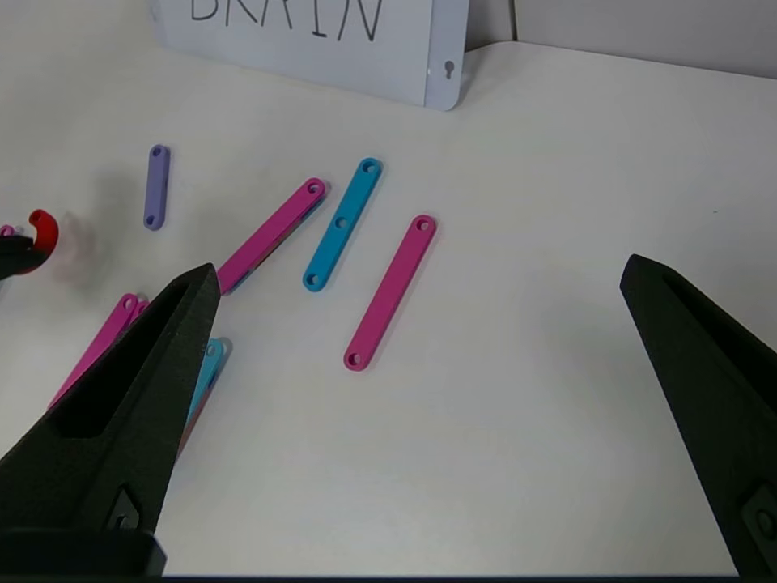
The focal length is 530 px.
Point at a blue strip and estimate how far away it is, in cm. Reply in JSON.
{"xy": [367, 175], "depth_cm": 42.7}
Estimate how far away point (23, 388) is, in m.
0.489
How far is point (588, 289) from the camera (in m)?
0.357
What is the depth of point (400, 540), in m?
0.350
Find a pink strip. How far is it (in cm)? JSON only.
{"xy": [418, 240], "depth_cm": 39.9}
